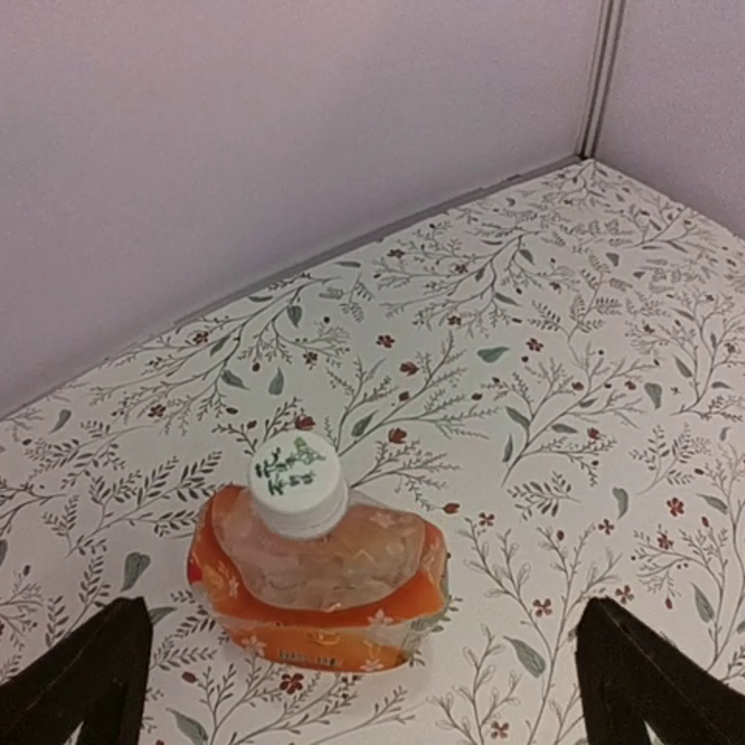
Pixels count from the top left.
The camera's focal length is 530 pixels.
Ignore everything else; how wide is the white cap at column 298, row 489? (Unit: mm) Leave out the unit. 27
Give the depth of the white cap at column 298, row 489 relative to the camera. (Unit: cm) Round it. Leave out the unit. 15
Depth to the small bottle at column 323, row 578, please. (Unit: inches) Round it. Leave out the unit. 7
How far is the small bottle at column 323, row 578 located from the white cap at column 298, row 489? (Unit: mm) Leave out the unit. 47
